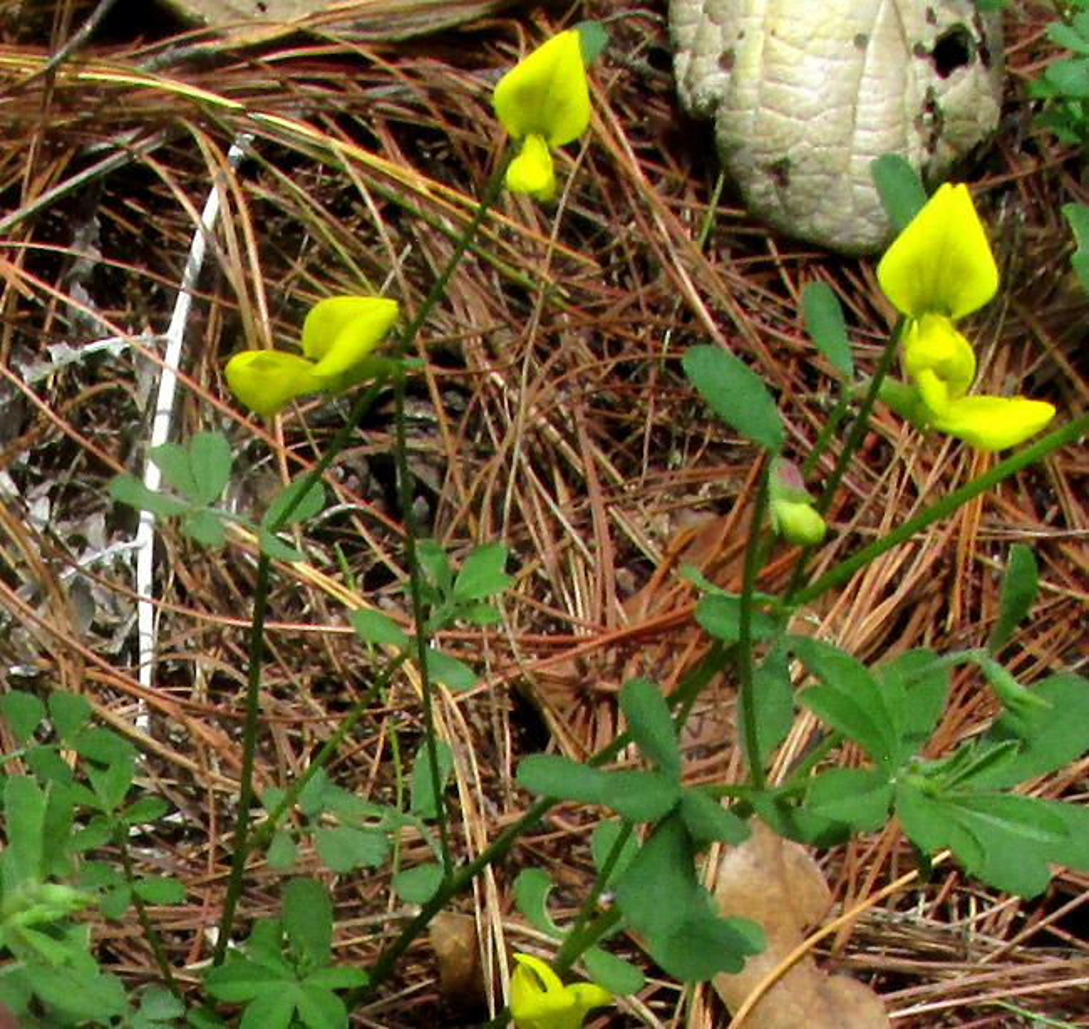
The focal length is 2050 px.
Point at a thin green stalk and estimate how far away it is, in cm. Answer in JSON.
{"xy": [260, 577], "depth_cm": 15.6}
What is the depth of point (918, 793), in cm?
14.1
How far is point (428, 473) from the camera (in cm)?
23.2
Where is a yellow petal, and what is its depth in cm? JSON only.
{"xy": [940, 260], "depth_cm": 13.7}
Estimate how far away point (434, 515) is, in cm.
23.2
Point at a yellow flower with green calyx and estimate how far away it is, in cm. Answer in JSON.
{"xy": [932, 341], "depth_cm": 13.8}
